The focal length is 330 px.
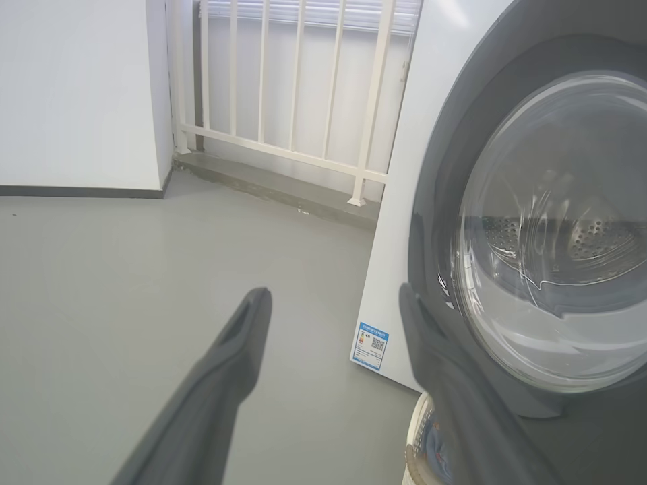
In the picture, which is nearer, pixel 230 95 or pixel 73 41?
pixel 73 41

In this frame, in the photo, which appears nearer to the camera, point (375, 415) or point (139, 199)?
point (375, 415)

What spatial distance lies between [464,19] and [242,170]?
148.7 cm

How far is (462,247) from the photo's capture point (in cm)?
53.3

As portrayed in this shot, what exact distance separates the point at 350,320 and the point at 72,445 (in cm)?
62.6

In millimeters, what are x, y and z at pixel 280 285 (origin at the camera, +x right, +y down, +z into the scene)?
(-130, 136, 1039)

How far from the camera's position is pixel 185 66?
1704mm

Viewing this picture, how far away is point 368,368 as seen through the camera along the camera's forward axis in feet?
2.394

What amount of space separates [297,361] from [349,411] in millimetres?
170

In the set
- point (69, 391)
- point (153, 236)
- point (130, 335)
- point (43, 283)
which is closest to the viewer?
point (69, 391)

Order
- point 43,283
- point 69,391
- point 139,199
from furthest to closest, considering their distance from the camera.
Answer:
point 139,199 → point 43,283 → point 69,391

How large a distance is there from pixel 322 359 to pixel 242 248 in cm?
59.6

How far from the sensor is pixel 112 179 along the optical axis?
1.498 m

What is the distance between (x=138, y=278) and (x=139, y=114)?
0.795m

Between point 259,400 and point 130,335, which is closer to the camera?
point 259,400

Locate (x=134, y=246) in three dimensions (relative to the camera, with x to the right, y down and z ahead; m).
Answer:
(-0.633, 0.016, 1.152)

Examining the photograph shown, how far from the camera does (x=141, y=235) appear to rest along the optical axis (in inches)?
48.79

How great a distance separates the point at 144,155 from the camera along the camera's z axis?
1.484 meters

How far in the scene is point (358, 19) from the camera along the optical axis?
1.338 meters

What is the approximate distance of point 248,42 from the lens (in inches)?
61.19

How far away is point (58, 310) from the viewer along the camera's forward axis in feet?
2.722

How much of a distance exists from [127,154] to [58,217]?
1.214ft

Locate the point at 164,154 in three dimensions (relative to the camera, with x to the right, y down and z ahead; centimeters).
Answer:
(-75.3, -41.6, 163.7)
